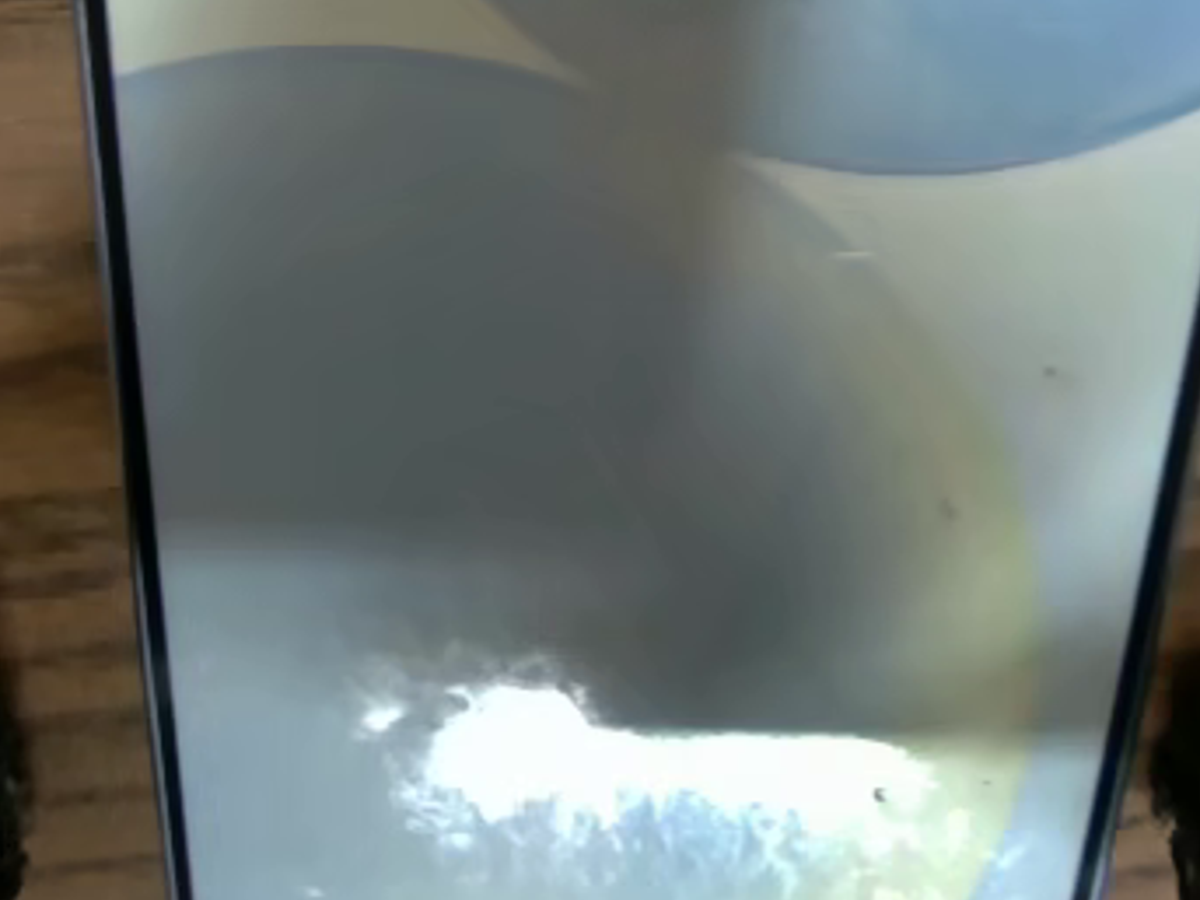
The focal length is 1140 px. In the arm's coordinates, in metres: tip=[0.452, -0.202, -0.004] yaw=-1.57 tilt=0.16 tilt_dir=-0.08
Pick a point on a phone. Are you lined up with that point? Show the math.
Phone: pixel (676, 113)
Where the gripper would land: (548, 744)
Offset right in the image ≈ 0.008 m
Offset up in the image ≈ 0.052 m
Image right, in the arm's axes = (cos(yaw), sin(yaw)) = (cos(-1.57), sin(-1.57)) = (0.001, -1.000)
Image up, in the arm's axes = (-sin(yaw), cos(yaw)) = (1.000, 0.001)
Move = offset right · image right + offset up · image up = 0.008 · (0.001, -1.000) + 0.052 · (1.000, 0.001) = (0.052, -0.008) m
New position = tip + move = (0.452, -0.202) + (0.052, -0.008) = (0.504, -0.210) m
Distance to move = √(0.052² + (-0.008)²) = 0.053 m
Lined up (within 0.02 m)? 0.053 ≥ 0.02, so no
